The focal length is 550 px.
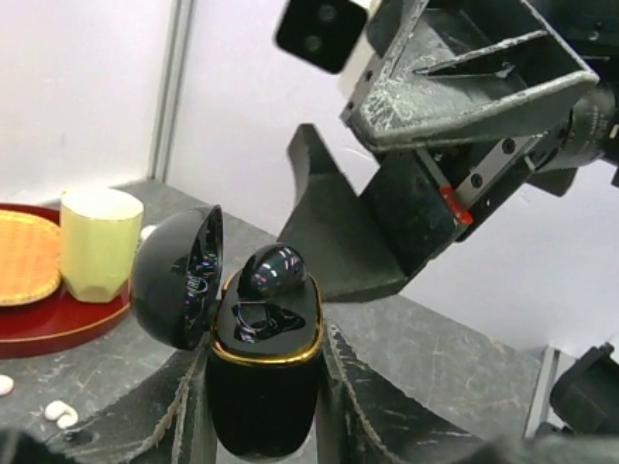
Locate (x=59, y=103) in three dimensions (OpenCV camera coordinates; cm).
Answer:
(-36.7, -18.8, 79.8)

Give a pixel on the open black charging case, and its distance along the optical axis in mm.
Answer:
(265, 398), 107 mm

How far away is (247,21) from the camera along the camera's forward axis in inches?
35.25

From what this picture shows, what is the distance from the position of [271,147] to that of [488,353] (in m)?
0.47

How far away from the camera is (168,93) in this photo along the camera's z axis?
0.98 m

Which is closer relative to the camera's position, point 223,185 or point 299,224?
point 299,224

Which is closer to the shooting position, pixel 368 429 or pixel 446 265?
pixel 368 429

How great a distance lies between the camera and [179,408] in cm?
8.7

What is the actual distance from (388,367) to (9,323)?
417mm

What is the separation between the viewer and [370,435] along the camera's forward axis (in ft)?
0.24

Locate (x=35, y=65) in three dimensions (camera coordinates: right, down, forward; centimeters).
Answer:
(-37.3, -22.7, 74.1)

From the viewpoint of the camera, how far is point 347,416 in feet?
0.29

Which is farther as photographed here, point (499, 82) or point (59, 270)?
point (59, 270)

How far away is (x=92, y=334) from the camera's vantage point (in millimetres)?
540

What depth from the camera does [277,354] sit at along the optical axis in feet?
0.35

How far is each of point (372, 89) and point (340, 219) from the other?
0.364 feet

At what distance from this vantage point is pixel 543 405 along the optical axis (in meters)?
0.66

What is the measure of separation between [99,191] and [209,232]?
0.52 meters
